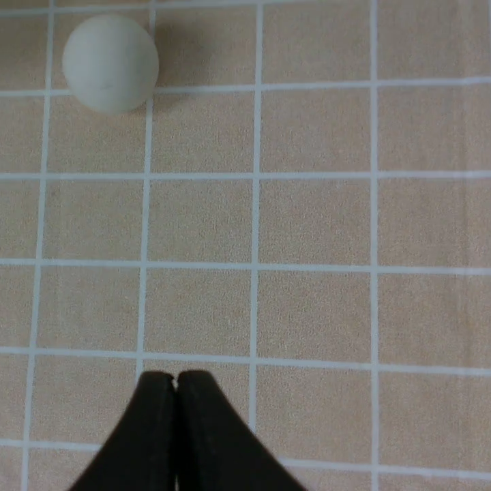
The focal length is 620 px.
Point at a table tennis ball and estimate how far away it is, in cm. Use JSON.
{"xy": [109, 55], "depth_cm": 24.4}
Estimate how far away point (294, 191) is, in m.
0.26
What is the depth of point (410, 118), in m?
0.26
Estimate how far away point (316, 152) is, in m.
0.26
